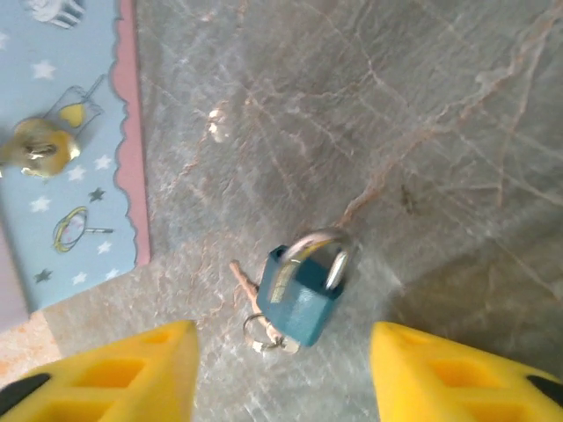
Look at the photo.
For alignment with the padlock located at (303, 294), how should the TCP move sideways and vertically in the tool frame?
right: 0.5 centimetres / up: 0.6 centimetres

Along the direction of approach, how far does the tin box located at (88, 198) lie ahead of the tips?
around 6.8 centimetres

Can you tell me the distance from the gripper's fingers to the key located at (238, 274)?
around 5.0 centimetres

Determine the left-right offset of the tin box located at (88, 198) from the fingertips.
left: 8.7 centimetres

